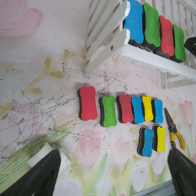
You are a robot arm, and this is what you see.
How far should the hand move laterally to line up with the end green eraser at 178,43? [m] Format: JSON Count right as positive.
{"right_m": 0.130}
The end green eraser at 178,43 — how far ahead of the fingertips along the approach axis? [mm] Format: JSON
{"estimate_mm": 184}
